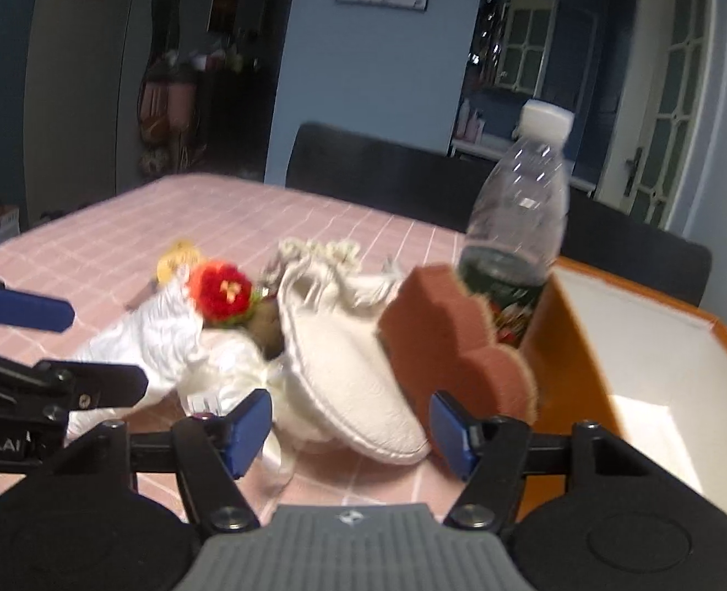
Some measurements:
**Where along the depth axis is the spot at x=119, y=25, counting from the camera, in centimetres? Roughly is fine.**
188 centimetres

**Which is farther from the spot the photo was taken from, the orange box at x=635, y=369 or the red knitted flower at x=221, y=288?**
the orange box

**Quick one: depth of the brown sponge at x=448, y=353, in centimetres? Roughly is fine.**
22 centimetres

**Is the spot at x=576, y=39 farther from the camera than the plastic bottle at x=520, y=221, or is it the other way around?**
the spot at x=576, y=39

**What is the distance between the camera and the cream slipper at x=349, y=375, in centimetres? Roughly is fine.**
21 centimetres

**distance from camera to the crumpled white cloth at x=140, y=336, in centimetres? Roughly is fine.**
20 centimetres

